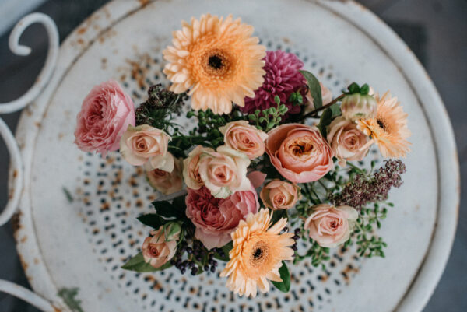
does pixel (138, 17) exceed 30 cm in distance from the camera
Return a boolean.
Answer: true
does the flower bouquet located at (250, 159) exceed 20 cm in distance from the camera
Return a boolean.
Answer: true
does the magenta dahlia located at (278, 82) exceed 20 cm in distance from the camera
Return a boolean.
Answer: true
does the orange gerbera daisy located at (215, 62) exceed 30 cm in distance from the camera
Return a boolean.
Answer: true
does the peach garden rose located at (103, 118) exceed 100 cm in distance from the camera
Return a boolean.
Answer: false
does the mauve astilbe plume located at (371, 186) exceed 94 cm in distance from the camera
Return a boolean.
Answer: false
